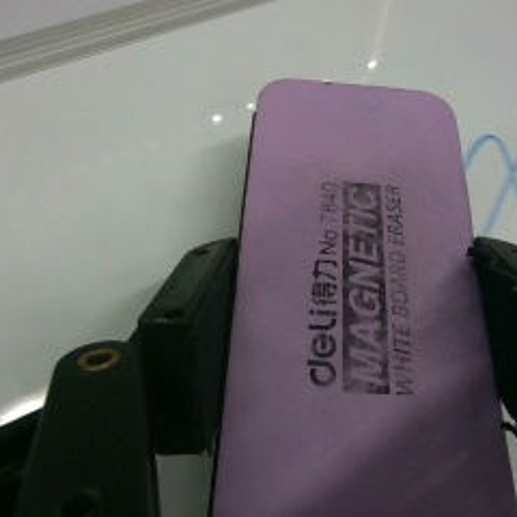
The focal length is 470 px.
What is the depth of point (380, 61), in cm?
16.8
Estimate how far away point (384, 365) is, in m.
0.080
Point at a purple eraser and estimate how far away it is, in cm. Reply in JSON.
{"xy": [362, 436], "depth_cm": 7.4}
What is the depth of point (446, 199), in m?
0.097
